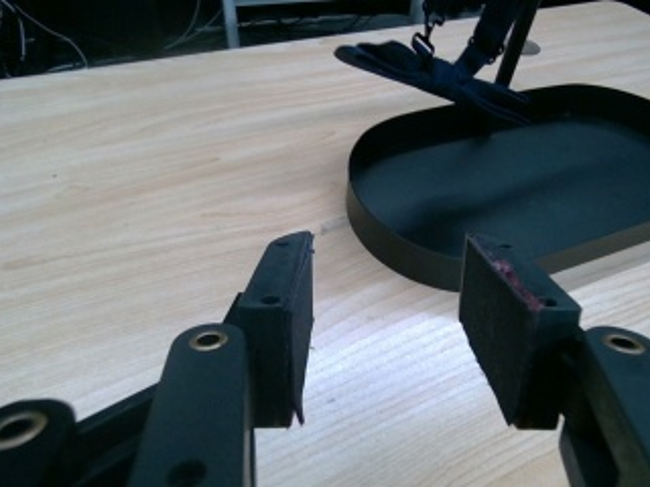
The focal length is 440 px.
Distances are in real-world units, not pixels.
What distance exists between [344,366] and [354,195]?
0.104 m

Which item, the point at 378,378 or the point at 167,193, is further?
the point at 167,193

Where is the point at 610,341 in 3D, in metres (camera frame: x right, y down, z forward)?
(0.044, 0.015, 0.065)

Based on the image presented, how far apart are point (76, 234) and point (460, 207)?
255 millimetres

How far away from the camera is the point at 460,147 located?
13.99 inches

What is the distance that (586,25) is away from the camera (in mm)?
550

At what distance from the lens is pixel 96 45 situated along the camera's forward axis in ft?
5.168

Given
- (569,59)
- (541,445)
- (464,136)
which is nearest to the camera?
(541,445)

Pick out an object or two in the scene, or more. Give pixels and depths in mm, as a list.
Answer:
- dark strap (433, 72): 234 mm

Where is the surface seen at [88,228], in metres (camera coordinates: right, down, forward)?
(-0.151, -0.010, 0.289)

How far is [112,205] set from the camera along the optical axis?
0.303 meters

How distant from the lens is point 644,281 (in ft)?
0.891

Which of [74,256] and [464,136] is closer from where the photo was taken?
[74,256]

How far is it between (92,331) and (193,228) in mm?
86

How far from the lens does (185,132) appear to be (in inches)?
14.23

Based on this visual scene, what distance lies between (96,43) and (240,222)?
1.619 metres

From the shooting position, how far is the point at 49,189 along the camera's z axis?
312 millimetres

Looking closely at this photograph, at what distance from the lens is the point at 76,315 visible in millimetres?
246
